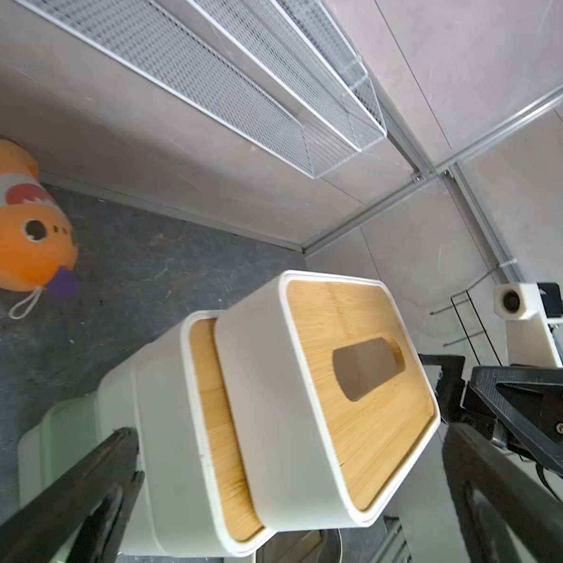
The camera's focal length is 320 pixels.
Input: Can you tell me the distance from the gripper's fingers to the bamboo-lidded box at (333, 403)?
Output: It measures 7.6 centimeters.
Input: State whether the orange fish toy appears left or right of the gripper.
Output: Left, as far as I can tell.
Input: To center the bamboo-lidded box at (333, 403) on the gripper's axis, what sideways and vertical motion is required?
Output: Shift 2.1 centimeters right and 4.6 centimeters down.
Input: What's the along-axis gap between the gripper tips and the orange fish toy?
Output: 24.2 centimeters more.
